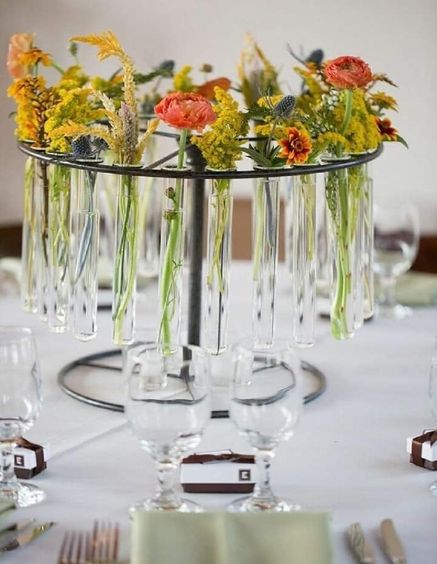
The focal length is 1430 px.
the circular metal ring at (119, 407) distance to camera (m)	1.61
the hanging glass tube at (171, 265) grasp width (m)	0.02
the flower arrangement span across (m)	0.42
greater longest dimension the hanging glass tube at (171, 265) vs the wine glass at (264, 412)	hanging glass tube
